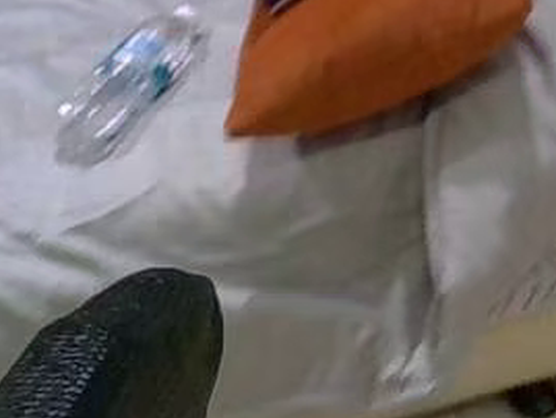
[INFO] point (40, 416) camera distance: 7cm
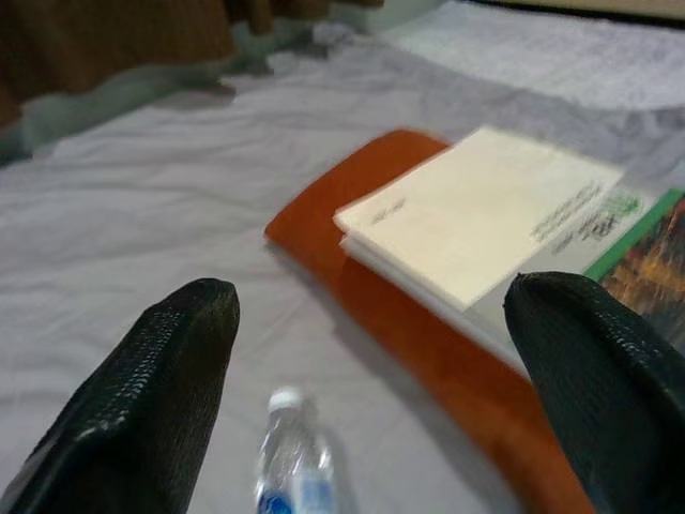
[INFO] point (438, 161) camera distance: 42cm
